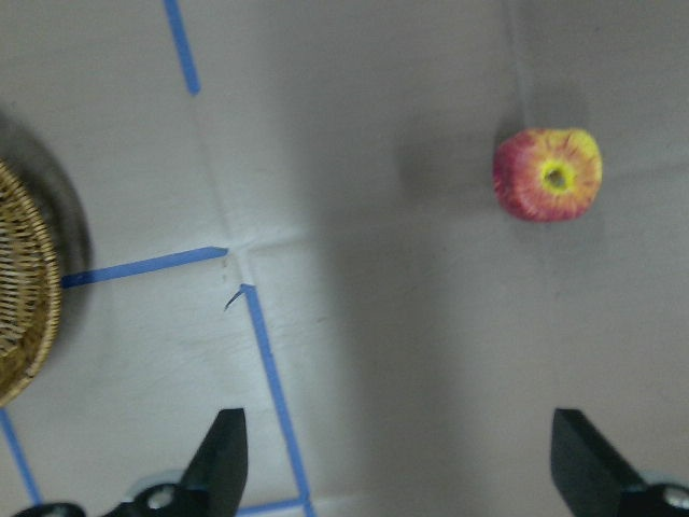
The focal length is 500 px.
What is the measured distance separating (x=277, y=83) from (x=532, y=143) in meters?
0.19

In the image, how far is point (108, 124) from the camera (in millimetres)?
381

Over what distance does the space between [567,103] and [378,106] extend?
0.14 metres

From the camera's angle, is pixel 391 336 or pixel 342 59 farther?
pixel 391 336

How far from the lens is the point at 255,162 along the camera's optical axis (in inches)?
15.29

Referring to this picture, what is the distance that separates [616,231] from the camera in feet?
1.32

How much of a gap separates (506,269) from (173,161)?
0.906ft

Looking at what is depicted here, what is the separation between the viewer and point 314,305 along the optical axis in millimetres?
414

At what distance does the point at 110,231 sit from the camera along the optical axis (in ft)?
1.31

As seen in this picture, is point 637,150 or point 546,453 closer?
point 637,150

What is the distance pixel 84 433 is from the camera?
17.25 inches

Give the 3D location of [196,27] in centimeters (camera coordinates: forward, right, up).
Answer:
(36.6, -11.5, 16.8)

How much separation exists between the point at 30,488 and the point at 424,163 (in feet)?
1.47

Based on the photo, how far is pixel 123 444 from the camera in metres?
0.44

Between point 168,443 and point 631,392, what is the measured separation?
1.328ft

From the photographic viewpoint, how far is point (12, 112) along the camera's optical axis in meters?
0.38

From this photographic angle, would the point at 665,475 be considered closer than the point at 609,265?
No

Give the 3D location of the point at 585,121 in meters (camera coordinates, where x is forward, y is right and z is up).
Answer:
(0.382, 0.176, 0.104)

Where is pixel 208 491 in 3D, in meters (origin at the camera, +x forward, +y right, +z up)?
(0.101, -0.029, -0.047)

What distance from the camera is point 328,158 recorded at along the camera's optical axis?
38.8 cm

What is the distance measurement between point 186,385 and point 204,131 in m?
0.21
